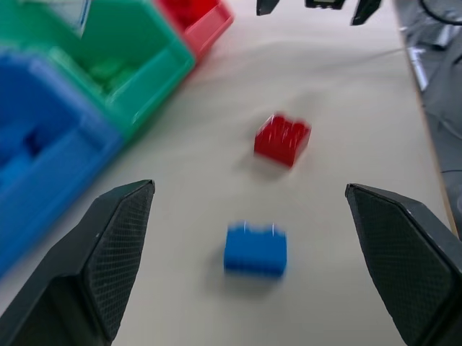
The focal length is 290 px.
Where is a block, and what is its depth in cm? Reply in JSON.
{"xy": [255, 250], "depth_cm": 14.7}
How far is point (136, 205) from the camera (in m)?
0.085
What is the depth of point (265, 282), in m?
0.151
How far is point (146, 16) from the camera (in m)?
0.235
